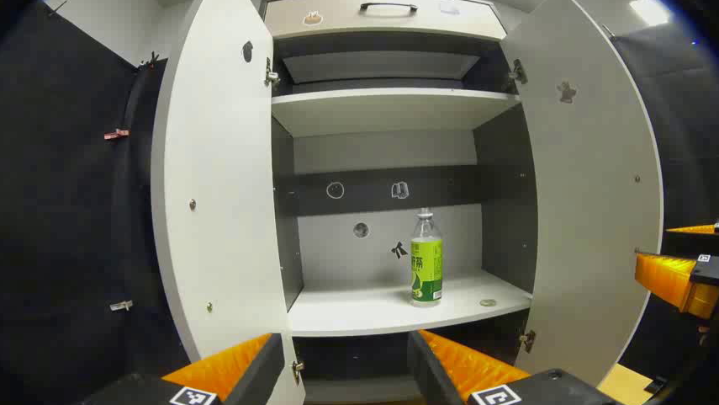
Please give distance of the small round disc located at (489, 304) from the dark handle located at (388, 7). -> 71.1 centimetres
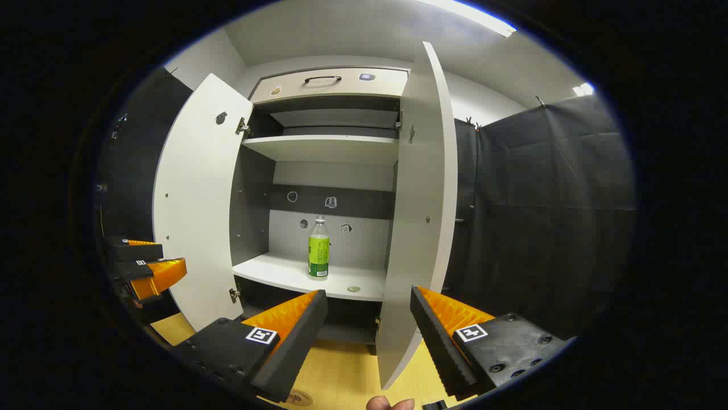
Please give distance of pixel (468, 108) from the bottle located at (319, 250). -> 185.7 centimetres
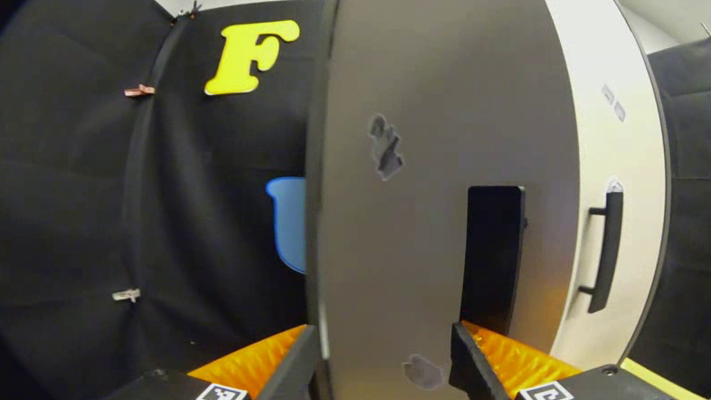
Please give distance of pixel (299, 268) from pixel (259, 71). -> 70.9 centimetres
